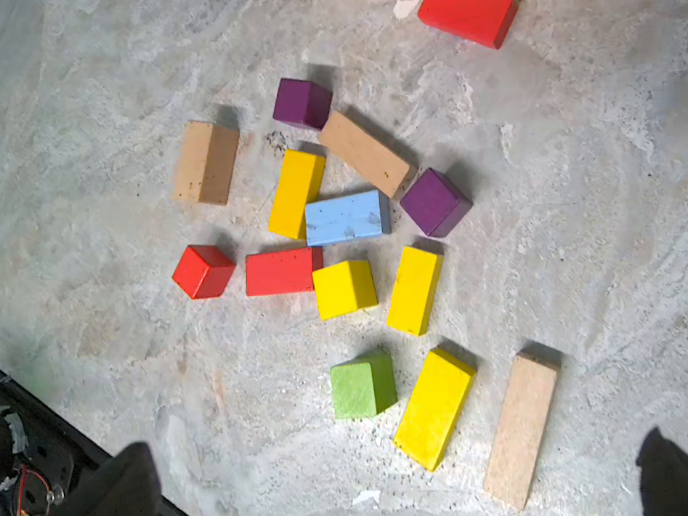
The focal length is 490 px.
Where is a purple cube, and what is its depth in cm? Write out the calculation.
Location: (430, 203)
Edge pixels: (414, 184), (455, 224)
Size in the image = √((455 − 414)² + (224 − 184)²) = 57 px
Physical size ≈ 3.4 cm
Distance = focal length × physical size ÷ size in the image = 490 × 3.4 ÷ 57 = 29.2 cm
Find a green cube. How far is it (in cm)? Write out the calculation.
Location: (362, 379)
Edge pixels: (332, 390), (393, 381)
Size in the image = √((393 − 332)² + (390 − 381)²) = 62 px
Physical size ≈ 3.9 cm
Distance = focal length × physical size ÷ size in the image = 490 × 3.9 ÷ 62 = 30.8 cm
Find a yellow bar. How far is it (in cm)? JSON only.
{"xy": [299, 182], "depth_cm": 36.2}
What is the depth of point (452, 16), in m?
0.327
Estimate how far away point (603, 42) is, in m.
0.299
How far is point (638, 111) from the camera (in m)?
0.286
